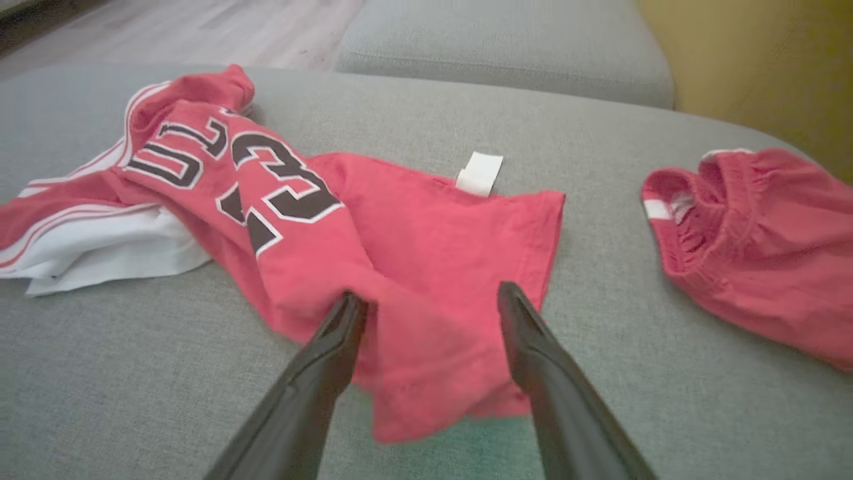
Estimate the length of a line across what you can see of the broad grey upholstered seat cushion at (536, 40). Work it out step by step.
Physical size ≈ 50.7 cm
Edge pixels: (353, 20), (663, 55)
Apparent size = √((663 − 353)² + (55 − 20)²) = 312 px
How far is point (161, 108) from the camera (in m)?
0.236
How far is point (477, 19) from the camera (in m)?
0.512
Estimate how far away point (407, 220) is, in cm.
22.3
